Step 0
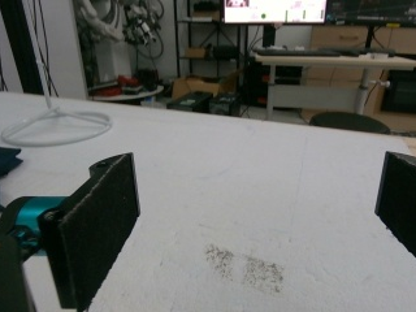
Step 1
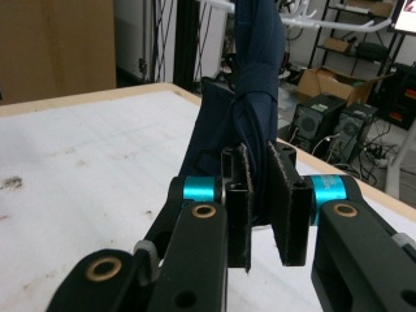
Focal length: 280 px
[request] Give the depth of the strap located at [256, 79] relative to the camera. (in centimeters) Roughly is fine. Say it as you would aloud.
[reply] Twelve centimetres
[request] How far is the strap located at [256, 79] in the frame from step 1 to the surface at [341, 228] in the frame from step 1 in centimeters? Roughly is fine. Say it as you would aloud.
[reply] Eight centimetres
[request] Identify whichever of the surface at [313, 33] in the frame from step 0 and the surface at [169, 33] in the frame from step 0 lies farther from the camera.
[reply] The surface at [169, 33] in the frame from step 0
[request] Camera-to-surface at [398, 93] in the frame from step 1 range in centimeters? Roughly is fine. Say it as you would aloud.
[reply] Two hundred thirty-eight centimetres
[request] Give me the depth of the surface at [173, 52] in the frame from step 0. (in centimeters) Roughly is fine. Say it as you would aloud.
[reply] Three hundred forty-two centimetres
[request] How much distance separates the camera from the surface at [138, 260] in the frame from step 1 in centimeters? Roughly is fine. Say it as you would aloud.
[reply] Six centimetres
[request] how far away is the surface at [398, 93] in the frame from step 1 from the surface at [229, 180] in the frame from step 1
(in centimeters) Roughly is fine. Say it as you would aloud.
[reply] Two hundred eighty-nine centimetres
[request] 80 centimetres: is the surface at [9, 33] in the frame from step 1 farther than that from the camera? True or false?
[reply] True
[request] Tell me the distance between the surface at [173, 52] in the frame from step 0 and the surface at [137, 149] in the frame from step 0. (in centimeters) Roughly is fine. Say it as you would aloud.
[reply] Three hundred thirty-three centimetres
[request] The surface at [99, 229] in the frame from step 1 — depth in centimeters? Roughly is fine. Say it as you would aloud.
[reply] Twenty-nine centimetres
